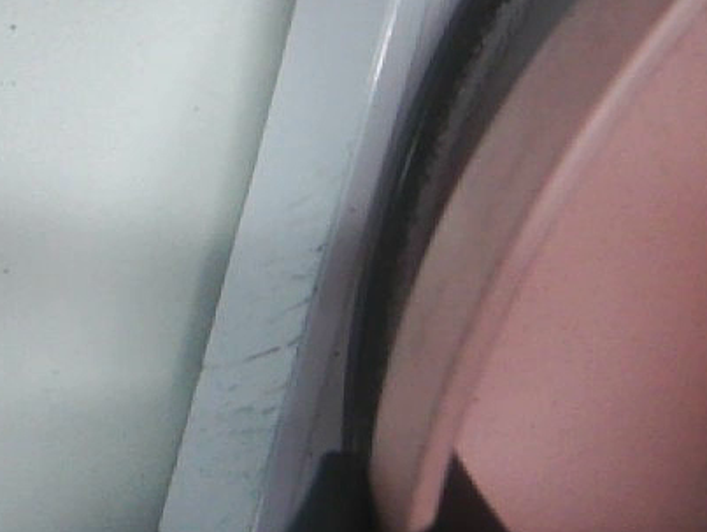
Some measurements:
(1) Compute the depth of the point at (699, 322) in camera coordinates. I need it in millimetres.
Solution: 136
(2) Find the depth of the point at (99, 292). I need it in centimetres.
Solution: 16.2
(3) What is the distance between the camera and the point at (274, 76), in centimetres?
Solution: 17.5
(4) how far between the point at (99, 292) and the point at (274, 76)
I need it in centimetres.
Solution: 5.4
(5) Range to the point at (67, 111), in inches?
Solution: 5.9
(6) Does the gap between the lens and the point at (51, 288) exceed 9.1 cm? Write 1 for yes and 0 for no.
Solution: 1
